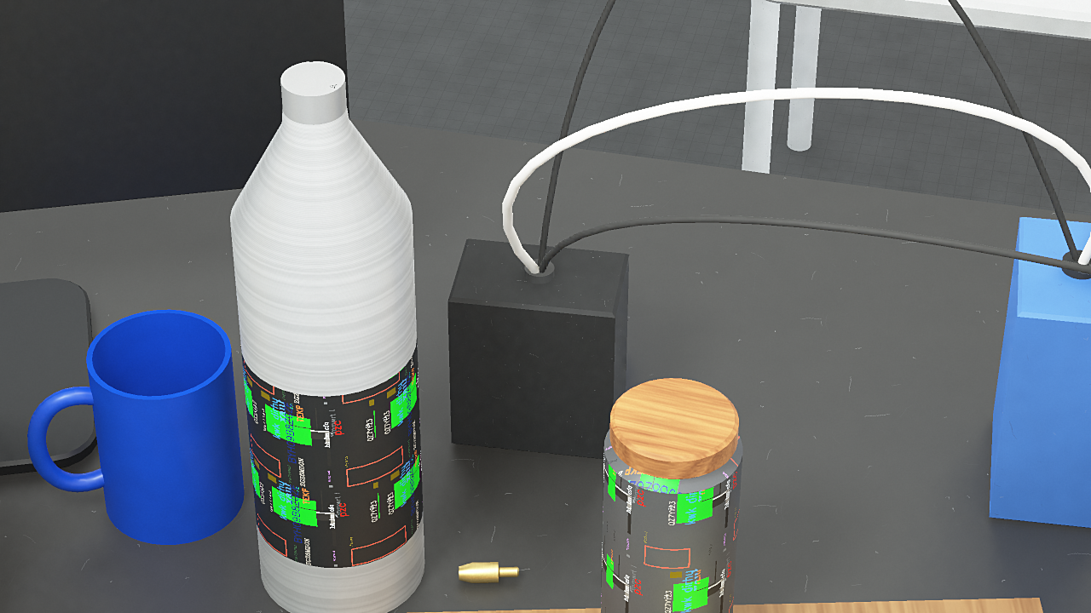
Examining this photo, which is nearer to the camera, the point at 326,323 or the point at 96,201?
the point at 326,323

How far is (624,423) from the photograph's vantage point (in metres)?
1.30

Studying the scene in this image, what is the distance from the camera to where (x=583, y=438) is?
1498mm

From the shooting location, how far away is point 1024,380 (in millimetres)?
1406

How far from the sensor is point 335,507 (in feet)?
4.44

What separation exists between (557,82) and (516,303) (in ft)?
6.03

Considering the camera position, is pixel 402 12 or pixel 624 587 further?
pixel 402 12

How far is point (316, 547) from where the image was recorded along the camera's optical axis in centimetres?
137.1

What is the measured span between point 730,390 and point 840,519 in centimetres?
12.4

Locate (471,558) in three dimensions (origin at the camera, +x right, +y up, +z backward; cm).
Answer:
(-4.0, -13.6, -144.4)

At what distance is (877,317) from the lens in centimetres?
161.1

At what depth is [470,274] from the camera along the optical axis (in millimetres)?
1470

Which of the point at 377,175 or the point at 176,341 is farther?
the point at 176,341

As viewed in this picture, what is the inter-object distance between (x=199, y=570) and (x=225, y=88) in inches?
10.32

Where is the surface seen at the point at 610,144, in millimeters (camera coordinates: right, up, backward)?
(77, 192, -3162)

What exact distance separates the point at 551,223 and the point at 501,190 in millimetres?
48

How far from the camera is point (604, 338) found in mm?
1452
